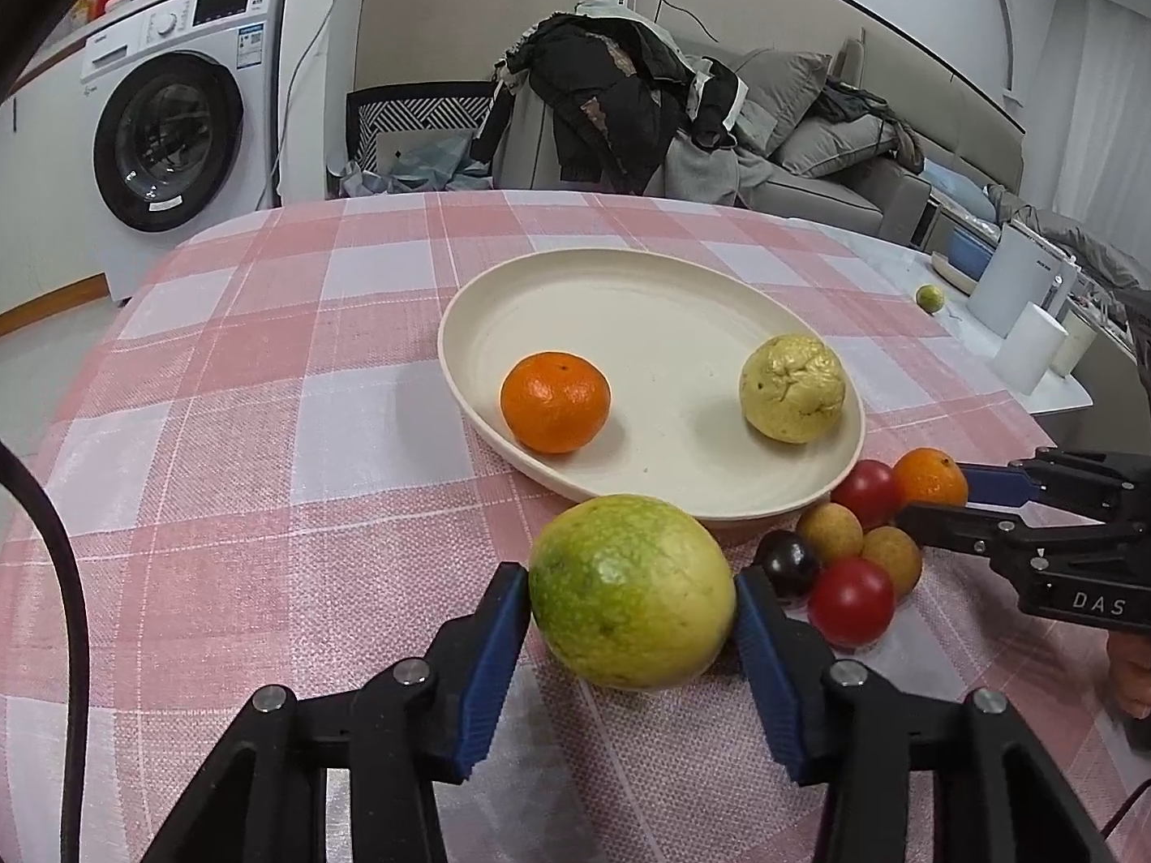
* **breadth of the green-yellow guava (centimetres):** 5
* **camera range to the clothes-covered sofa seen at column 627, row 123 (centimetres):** 87
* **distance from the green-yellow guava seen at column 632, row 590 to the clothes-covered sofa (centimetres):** 104
